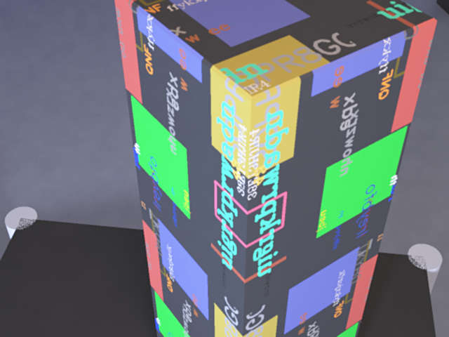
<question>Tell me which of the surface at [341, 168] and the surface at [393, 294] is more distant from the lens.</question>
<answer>the surface at [393, 294]</answer>
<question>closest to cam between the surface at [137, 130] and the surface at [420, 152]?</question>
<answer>the surface at [137, 130]</answer>
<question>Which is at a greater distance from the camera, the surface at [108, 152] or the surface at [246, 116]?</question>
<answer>the surface at [108, 152]</answer>
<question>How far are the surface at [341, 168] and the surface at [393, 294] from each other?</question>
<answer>approx. 7.4 in</answer>
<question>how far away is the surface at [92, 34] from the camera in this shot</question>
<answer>approx. 103.5 in</answer>
